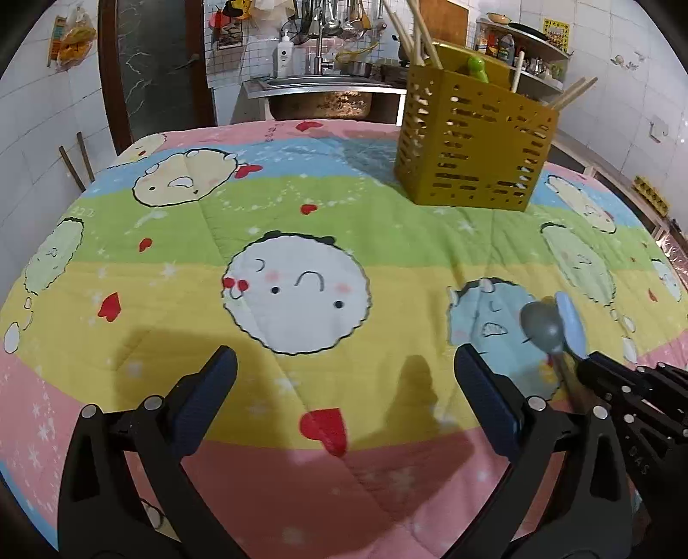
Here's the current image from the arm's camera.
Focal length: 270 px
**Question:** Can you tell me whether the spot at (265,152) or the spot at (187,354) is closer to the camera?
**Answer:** Comparing the spot at (265,152) and the spot at (187,354), the smaller distance from the camera belongs to the spot at (187,354).

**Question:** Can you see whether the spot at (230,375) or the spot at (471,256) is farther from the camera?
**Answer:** Measured from the camera, the farther of the spot at (230,375) and the spot at (471,256) is the spot at (471,256).

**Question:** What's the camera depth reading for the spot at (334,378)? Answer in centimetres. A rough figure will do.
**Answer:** The spot at (334,378) is at a depth of 13 centimeters.

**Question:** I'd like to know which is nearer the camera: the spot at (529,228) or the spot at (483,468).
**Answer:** From the camera's viewpoint, the closer of the spot at (529,228) and the spot at (483,468) is the spot at (483,468).

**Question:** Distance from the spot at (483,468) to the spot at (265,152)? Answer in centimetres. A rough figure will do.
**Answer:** A string stretched from the spot at (265,152) to the spot at (483,468) would measure 36 centimeters.

